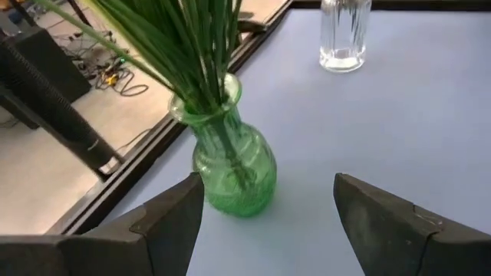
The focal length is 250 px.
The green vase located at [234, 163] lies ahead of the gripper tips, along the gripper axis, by 7 cm.
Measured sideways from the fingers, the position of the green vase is 2 cm to the left.
